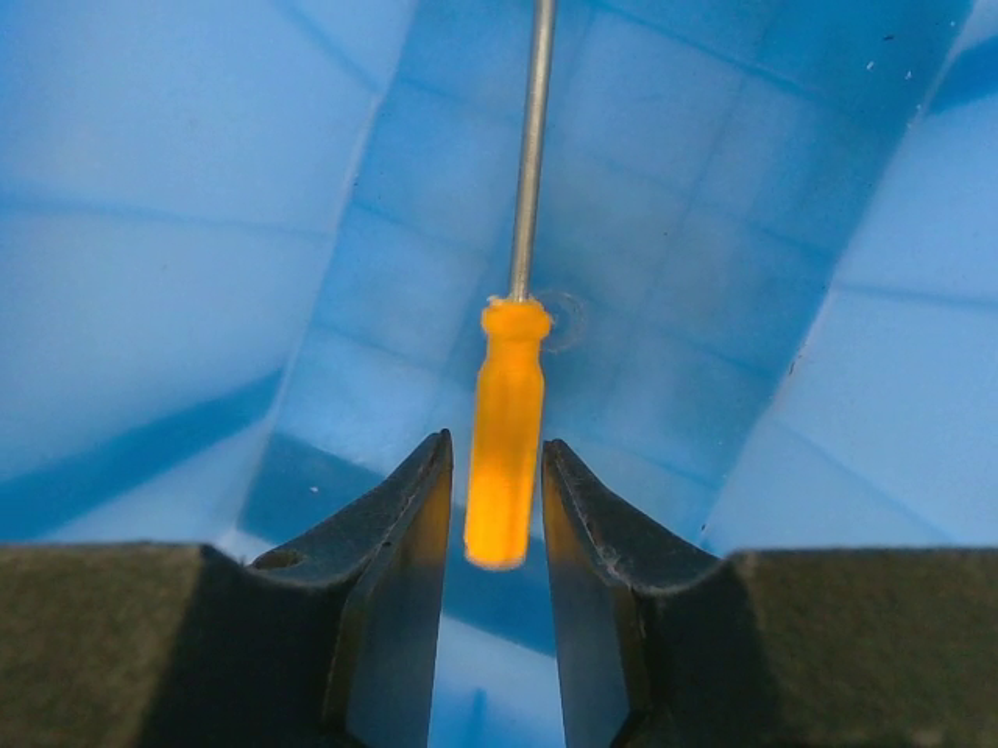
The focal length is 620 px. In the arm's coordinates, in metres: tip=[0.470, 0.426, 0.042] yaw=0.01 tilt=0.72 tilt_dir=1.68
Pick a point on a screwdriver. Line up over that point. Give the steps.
Screwdriver: pixel (510, 405)
Going straight down, the gripper lands at: (495, 450)
Error right in the image ≈ 0.004 m
Error up in the image ≈ 0.011 m
Image right, in the arm's axes = (cos(yaw), sin(yaw)) = (cos(0.01), sin(0.01)) = (1.000, 0.010)
Image up, in the arm's axes = (-sin(yaw), cos(yaw)) = (-0.010, 1.000)
Move = error right × image right + error up × image up = 0.004 × (1.000, 0.010) + 0.011 × (-0.010, 1.000) = (0.004, 0.011) m
New position = tip + move = (0.470, 0.426) + (0.004, 0.011) = (0.474, 0.437) m
Length of the move = √(0.004² + 0.011²) = 0.012 m
Lined up before the move (within 0.02 m)? 0.012 < 0.02, so yes
